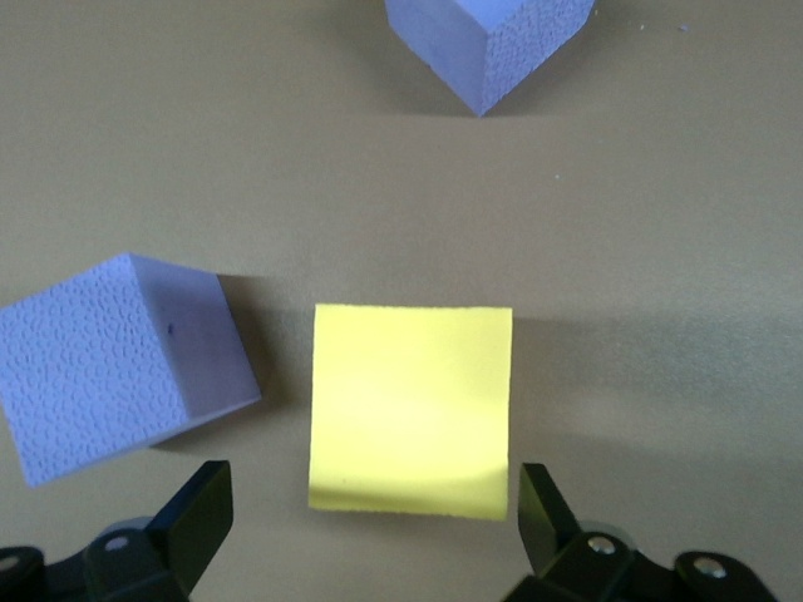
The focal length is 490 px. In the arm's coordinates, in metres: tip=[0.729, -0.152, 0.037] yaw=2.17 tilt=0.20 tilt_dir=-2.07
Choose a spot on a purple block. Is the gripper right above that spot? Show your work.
Purple block: pixel (121, 365)
Where the gripper would land: (374, 490)
Offset right in the image ~ -0.079 m
Offset up in the image ~ 0.043 m
Image right, in the arm's axes = (cos(yaw), sin(yaw)) = (cos(2.17), sin(2.17)) = (-0.564, 0.826)
Image up, in the arm's axes = (-sin(yaw), cos(yaw)) = (-0.826, -0.564)
Move = offset right * image right + offset up * image up = -0.079 * (-0.564, 0.826) + 0.043 * (-0.826, -0.564) = (0.009, -0.090) m
New position = tip + move = (0.729, -0.152) + (0.009, -0.090) = (0.738, -0.242) m
Length of the move = sqrt(0.009**2 + (-0.090)**2) = 0.090 m
Lined up (within 0.02 m)? 0.090 >= 0.02, so no
